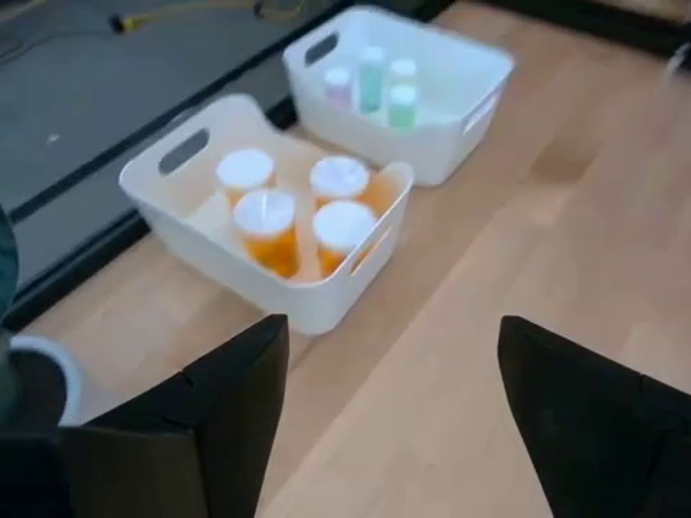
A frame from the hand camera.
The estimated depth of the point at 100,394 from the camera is 29.4 cm.
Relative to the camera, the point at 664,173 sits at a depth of 47.3 cm.
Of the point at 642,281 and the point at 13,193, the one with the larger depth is the point at 13,193.
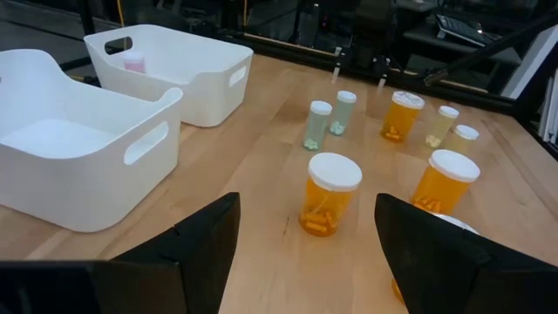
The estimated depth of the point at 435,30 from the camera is 89.5 cm.
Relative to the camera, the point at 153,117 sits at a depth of 23.1 cm.
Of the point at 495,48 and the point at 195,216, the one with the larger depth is the point at 495,48.
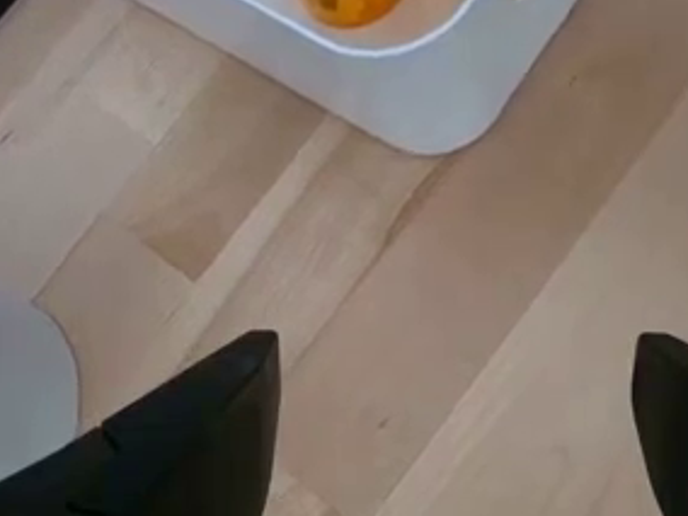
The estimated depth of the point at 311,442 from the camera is 24.3 cm.
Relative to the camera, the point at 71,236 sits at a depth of 28.6 cm.
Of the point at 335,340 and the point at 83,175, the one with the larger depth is the point at 83,175.
